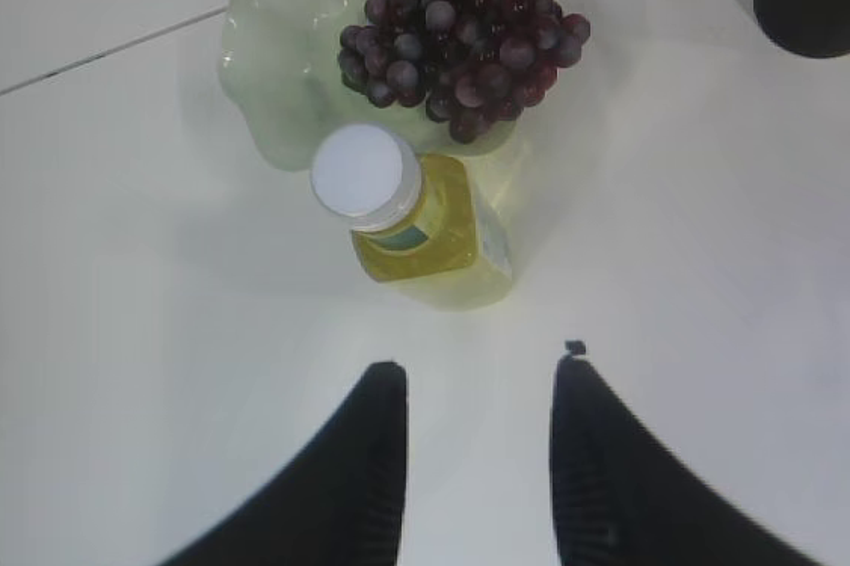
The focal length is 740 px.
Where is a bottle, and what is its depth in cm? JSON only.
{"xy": [428, 237], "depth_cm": 33.0}
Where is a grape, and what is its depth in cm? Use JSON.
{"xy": [515, 49], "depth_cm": 39.5}
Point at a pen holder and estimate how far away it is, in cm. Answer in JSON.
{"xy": [820, 6], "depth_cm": 41.1}
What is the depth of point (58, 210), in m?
0.556
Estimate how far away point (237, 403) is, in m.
0.487
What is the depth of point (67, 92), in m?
0.581
